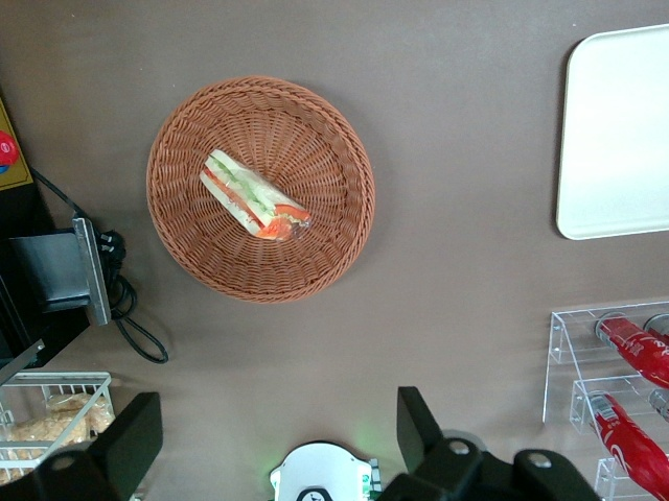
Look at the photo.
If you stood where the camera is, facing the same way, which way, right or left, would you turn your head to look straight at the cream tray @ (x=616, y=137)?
right

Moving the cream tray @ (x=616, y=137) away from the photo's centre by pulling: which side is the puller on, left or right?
right

